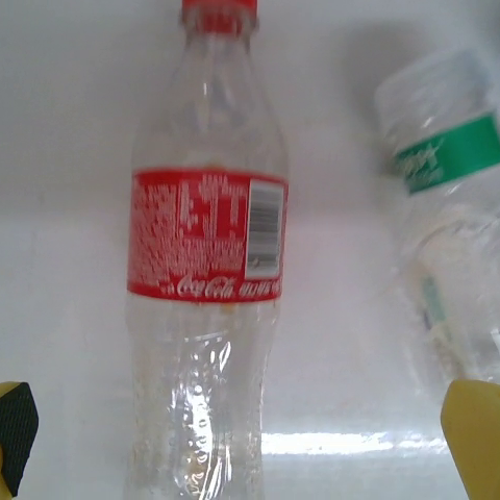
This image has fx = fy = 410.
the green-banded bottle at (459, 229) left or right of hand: right
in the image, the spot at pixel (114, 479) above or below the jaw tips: below
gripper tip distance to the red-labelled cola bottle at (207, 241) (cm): 5.8
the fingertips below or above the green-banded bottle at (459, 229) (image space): below
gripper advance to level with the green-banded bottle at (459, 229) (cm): 11.1
